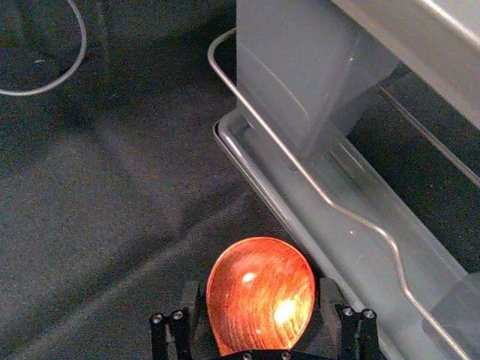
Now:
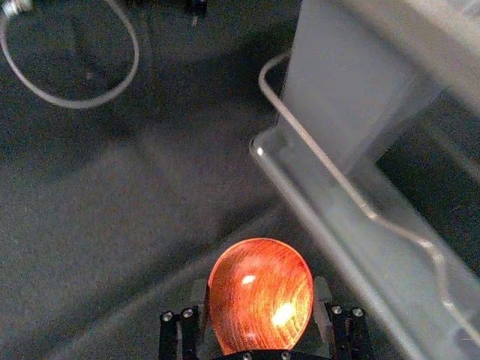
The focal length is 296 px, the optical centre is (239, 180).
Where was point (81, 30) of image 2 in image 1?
[27, 8]
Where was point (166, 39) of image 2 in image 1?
[123, 16]
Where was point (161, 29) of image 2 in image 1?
[117, 5]
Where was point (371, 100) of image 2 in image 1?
[320, 72]
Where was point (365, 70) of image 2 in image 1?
[310, 37]
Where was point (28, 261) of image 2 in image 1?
out of view
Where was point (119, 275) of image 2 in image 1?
[77, 274]
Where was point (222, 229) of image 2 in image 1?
[186, 219]
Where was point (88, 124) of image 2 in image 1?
[39, 114]
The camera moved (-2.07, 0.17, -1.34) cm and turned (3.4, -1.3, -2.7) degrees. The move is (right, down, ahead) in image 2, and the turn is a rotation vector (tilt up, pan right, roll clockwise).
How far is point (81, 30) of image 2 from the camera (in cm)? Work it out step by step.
Match in image 1: (27, 8)
Lens distortion: small
Without the rotation = (27, 8) rotated by (-3.4, 1.3, 2.7) degrees = (51, 24)
Disparity in x = 51 - 81 = -30 px
Pixels from centre = 51 - 239 = -188 px
Depth = (focal length · move right - pixels from centre · move ahead) / disparity = (296 · (-2.07) - (-188) · (-1.34)) / (-30) = (-612.72 - 251.92) / (-30) = -864.64 / (-30) = 28.8 cm
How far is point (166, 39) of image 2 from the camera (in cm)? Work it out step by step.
Match in image 1: (123, 16)
Lens distortion: small
Without the rotation = (123, 16) rotated by (-3.4, 1.3, 2.7) degrees = (141, 35)
Disparity in x = 141 - 166 = -25 px
Pixels from centre = 141 - 239 = -98 px
Depth = (focal length · move right - pixels from centre · move ahead) / disparity = (296 · (-2.07) - (-98) · (-1.34)) / (-25) = (-612.72 - 131.32) / (-25) = -744.04 / (-25) = 29.8 cm
